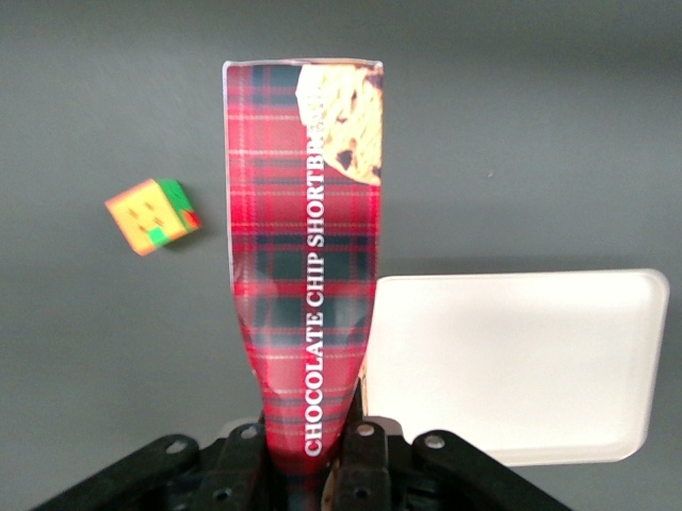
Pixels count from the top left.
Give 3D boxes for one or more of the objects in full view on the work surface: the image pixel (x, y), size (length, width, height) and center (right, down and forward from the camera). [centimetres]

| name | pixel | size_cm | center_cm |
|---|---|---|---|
| yellow puzzle cube | [152, 214] | [6.9, 6.4, 5.2] | [-19.5, -4.5, 44.7] |

